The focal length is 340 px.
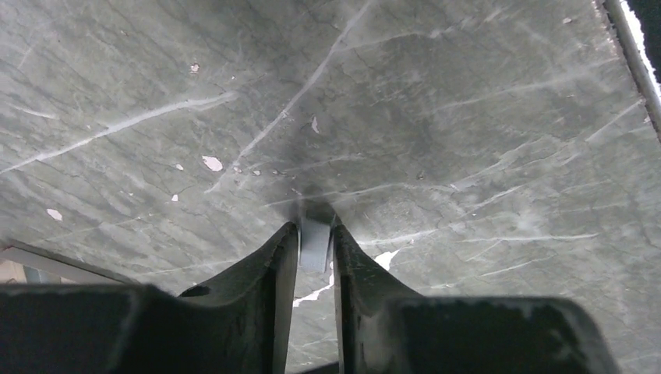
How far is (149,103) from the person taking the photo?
0.12m

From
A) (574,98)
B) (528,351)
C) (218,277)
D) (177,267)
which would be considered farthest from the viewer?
(177,267)

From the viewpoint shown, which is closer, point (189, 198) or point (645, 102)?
point (645, 102)

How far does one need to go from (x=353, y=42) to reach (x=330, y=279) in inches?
4.42

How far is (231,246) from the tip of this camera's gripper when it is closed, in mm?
46

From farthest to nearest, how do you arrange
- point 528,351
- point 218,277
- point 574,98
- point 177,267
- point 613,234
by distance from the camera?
point 177,267 > point 613,234 > point 574,98 > point 218,277 > point 528,351

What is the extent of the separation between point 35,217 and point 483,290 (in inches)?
8.91

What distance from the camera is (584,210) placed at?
13.2 centimetres

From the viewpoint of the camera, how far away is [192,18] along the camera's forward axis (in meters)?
0.11

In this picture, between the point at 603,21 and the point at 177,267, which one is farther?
the point at 177,267

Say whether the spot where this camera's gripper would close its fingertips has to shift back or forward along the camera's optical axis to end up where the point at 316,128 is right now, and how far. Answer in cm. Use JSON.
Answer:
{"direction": "back", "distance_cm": 2.5}

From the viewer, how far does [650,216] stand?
13.0 cm

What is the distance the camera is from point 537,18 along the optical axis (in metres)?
0.10

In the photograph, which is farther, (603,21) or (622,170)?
(622,170)

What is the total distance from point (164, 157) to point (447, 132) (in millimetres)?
112

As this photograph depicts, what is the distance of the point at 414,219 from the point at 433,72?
2.42 inches

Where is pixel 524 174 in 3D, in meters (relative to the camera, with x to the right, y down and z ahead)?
(0.073, -0.006, 0.126)

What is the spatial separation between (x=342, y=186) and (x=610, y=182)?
10.1cm

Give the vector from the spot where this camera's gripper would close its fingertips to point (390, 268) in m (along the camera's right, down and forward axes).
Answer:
(0.035, 0.021, 0.012)

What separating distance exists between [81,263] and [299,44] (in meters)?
0.17

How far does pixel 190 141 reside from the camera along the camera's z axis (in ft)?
0.43

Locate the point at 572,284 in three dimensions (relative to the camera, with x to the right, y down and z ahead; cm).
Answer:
(11.3, 4.4, 15.5)

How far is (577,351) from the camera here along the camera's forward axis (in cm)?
3.1

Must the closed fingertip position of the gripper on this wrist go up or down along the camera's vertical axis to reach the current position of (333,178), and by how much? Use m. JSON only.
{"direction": "up", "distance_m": 0.022}

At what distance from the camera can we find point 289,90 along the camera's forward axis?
0.12 m

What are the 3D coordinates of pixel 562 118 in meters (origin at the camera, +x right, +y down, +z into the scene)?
(0.079, -0.024, 0.113)

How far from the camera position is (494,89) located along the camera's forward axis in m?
0.11
